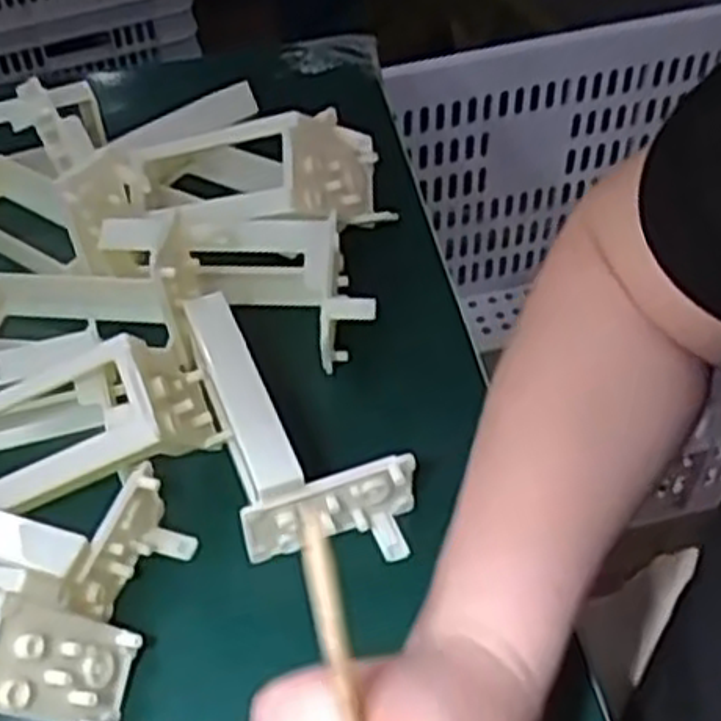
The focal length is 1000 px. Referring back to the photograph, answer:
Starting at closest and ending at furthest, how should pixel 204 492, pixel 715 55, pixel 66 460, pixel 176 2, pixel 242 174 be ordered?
pixel 66 460 → pixel 204 492 → pixel 242 174 → pixel 715 55 → pixel 176 2

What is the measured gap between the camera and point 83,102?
609 mm

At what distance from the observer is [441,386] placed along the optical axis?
0.69m

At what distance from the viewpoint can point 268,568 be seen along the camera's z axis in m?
0.44

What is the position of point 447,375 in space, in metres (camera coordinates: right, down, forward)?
(0.059, 0.010, 0.690)

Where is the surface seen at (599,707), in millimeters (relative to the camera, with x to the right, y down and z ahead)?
(96, 140, 402)

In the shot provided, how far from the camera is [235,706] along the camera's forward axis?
1.329 ft

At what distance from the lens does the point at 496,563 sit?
35.2 centimetres

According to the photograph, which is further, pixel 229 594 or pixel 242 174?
pixel 242 174

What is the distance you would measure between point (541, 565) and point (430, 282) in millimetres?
337

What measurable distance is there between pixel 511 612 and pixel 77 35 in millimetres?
1223

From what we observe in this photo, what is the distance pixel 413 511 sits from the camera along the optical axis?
456 mm

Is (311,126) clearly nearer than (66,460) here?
No

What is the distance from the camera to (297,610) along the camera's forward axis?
435mm

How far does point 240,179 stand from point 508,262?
0.58 meters

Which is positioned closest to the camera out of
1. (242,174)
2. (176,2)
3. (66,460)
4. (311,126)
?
(66,460)

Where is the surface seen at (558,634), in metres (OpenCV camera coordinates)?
(0.066, 0.091, 0.334)

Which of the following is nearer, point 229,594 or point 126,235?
point 229,594

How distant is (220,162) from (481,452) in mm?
294

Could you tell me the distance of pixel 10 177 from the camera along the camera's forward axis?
60.6 centimetres

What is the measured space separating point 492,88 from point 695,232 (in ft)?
2.19

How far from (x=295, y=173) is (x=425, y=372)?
0.714 ft

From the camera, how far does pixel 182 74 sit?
68.4cm
